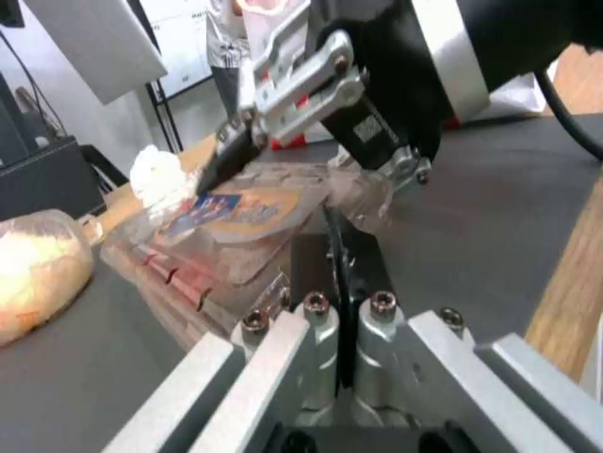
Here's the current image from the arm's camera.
distance camera to the spot at column 358, row 98 - 108 millimeters
depth to the spot at column 76, row 302 - 252 millimeters
the spot at column 55, row 197 depth - 422 millimeters
